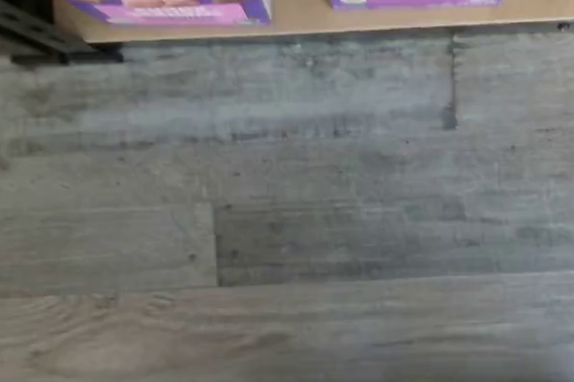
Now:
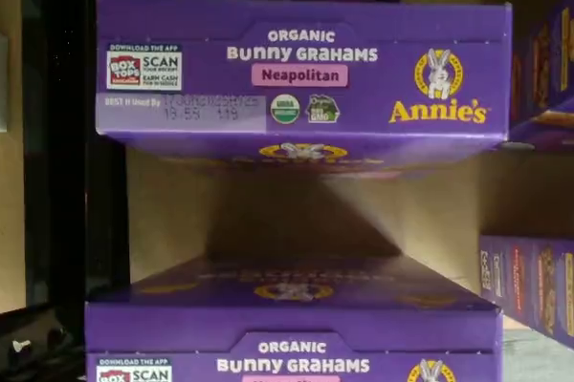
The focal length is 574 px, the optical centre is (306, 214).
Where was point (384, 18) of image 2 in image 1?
out of view
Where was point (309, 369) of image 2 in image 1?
out of view
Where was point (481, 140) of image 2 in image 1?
out of view
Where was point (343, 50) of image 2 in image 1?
out of view
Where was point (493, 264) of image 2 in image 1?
out of view
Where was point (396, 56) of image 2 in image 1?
out of view
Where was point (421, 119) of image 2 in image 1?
out of view
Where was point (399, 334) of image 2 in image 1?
out of view
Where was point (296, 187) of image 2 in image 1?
out of view
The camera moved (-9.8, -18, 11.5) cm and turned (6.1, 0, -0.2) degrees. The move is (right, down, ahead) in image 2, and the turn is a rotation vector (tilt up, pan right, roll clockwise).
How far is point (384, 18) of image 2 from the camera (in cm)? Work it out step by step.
In image 1: out of view, so can't triangulate
Estimated depth: about 18.9 cm
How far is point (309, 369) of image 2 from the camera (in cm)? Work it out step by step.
In image 1: out of view, so can't triangulate
Estimated depth: about 18.8 cm
